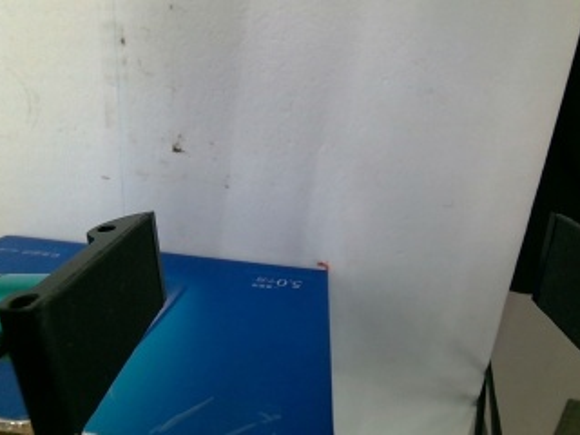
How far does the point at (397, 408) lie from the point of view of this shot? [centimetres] 33.5 centimetres
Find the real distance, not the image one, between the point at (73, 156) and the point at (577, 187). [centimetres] 42.6 centimetres
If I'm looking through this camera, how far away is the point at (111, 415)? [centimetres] 15.5 centimetres
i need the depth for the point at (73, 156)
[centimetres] 28.7 centimetres
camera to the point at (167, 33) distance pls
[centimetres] 25.8 centimetres
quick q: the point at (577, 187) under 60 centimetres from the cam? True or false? true
